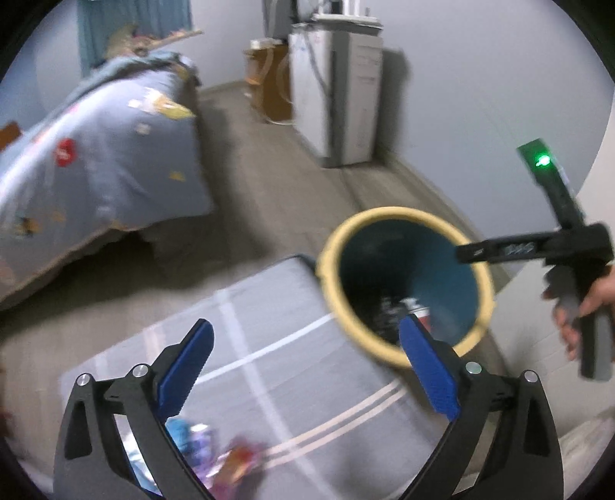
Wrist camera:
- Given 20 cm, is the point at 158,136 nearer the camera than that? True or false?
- false
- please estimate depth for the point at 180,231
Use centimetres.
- 61.1 cm
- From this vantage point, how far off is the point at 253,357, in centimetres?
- 26.7 cm
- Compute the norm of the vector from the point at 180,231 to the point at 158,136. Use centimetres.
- 29.8 cm
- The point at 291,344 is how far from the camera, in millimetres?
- 276 mm
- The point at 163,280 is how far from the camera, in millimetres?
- 604 mm
